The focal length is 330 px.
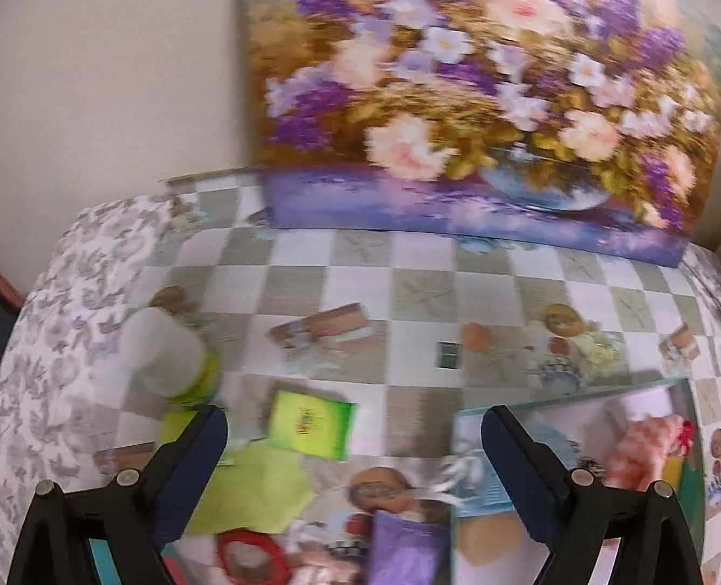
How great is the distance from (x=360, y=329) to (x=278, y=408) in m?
0.106

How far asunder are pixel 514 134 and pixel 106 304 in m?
0.522

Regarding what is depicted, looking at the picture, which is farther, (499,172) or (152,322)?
(499,172)

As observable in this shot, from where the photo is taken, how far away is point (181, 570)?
0.583 feet

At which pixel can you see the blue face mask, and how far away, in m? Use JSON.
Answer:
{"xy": [483, 486], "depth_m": 0.188}

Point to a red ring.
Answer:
(252, 561)

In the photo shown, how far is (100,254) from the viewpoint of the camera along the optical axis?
397 mm

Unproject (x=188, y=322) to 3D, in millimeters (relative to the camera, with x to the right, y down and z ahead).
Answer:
(-184, 30, 319)

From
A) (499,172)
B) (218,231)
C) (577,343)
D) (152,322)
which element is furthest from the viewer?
(218,231)

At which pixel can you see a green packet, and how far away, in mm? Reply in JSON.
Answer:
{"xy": [311, 424], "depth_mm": 236}

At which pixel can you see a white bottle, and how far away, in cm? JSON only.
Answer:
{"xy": [165, 357], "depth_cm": 19.4}

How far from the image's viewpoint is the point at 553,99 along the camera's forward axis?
0.812 ft

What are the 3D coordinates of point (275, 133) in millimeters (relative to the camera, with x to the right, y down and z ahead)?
(-86, -167, 308)

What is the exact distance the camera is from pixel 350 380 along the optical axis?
0.917ft

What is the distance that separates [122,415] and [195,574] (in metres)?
0.177

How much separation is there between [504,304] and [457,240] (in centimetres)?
9.4

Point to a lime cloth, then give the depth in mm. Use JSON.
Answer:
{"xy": [252, 491], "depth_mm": 220}

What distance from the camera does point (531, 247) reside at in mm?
354

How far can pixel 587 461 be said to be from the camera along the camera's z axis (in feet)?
0.647

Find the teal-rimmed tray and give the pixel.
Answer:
(569, 394)

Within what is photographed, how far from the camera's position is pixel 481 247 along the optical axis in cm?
35.5

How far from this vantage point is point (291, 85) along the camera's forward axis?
27.4cm

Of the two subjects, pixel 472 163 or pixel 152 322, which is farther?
pixel 472 163
